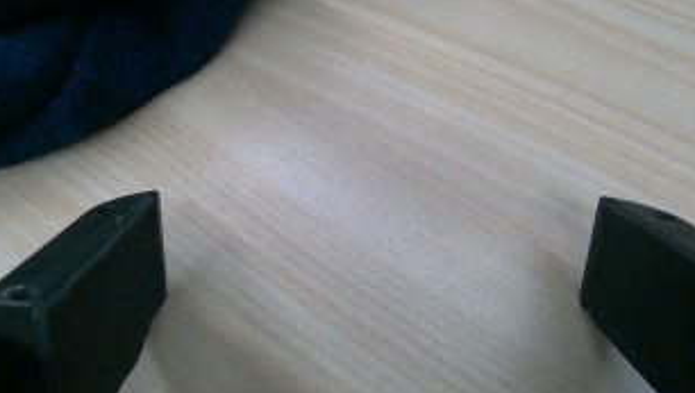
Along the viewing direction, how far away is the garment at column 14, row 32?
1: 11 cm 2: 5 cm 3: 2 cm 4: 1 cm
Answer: 1
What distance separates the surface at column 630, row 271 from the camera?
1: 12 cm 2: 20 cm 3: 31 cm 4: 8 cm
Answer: 4
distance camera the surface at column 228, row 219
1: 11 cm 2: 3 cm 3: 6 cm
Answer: 1
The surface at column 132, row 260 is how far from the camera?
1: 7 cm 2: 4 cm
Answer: 1
